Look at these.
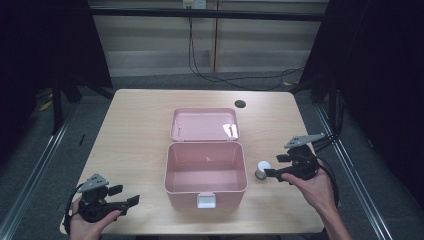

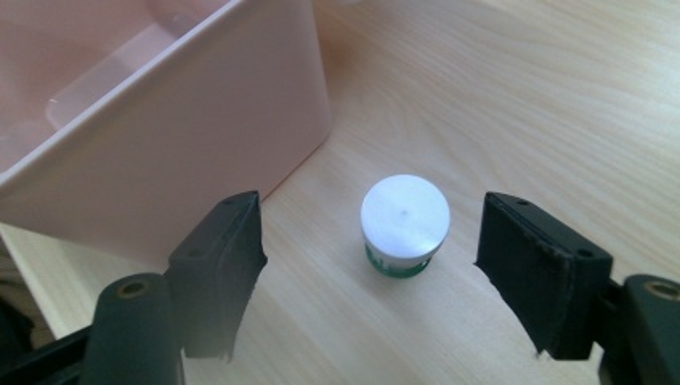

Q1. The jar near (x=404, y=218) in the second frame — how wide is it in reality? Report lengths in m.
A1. 0.038 m

